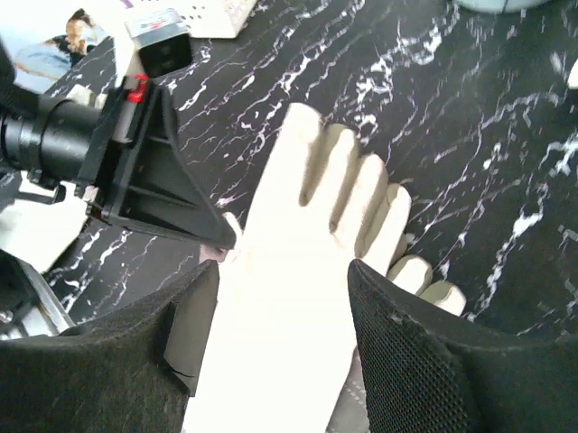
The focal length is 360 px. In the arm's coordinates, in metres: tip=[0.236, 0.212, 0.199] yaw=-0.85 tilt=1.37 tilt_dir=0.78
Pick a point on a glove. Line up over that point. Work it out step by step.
Glove: pixel (326, 209)
Spot straight below the gripper: (341, 335)
Gap right in the image ≈ 0.001 m
Gap up in the image ≈ 0.088 m
Image right, in the arm's axes = (cos(yaw), sin(yaw)) = (cos(-0.85), sin(-0.85)) = (0.660, -0.751)
Image up, in the arm's axes = (-sin(yaw), cos(yaw)) = (0.751, 0.660)
Move = gap right * image right + gap up * image up = 0.001 * (0.660, -0.751) + 0.088 * (0.751, 0.660) = (0.067, 0.057) m
Goal = tip + move = (0.236, 0.212) + (0.067, 0.057) = (0.303, 0.269) m
Distance to move = sqrt(0.067^2 + 0.057^2) = 0.088 m
Lined up before the move (within 0.02 m)? 0.088 >= 0.02, so no
